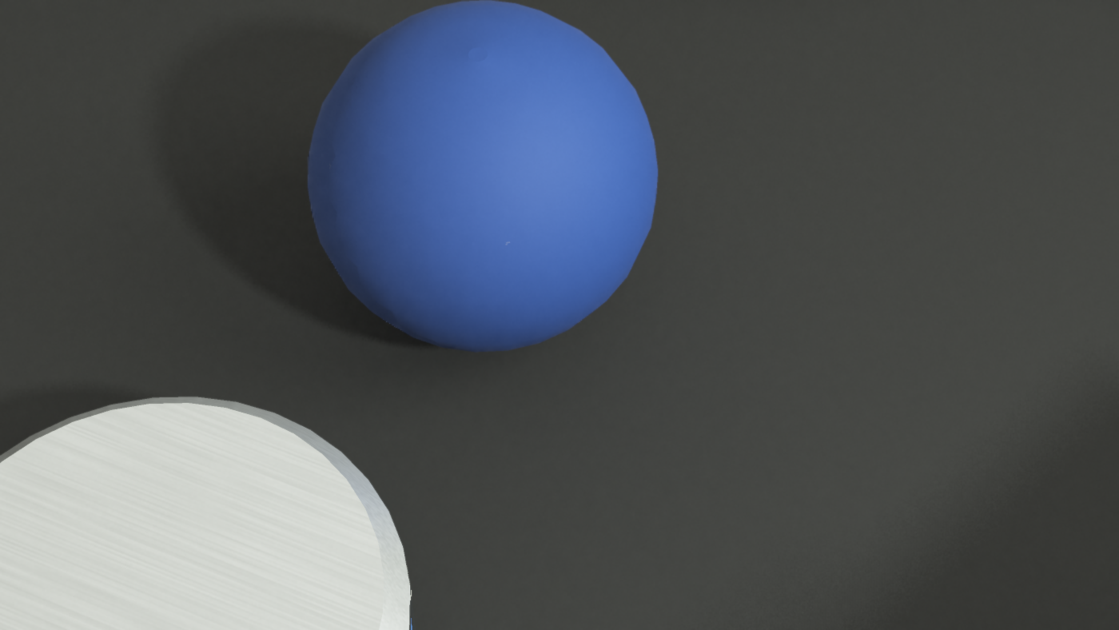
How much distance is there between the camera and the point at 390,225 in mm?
340

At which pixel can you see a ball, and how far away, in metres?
(482, 176), 0.334 metres

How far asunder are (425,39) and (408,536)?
3.63 inches

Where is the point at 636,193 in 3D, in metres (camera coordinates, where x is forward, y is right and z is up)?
(0.351, 0.014, 0.022)

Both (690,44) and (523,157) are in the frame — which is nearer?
(523,157)

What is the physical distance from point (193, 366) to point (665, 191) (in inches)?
4.17

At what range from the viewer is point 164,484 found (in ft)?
1.064

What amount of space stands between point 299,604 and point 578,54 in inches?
4.38

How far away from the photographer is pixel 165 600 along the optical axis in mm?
311

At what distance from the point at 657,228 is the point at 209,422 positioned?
11.4cm

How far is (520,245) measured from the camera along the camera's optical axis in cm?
33.8

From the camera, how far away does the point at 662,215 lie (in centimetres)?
40.5

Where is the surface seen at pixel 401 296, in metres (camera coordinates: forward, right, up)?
(0.348, -0.029, 0.003)

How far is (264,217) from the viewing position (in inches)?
15.92

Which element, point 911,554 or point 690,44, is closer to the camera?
point 911,554

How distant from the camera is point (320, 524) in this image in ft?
1.050

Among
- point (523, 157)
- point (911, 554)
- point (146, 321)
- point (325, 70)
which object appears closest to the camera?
point (523, 157)

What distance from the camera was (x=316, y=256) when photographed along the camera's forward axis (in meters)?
0.398
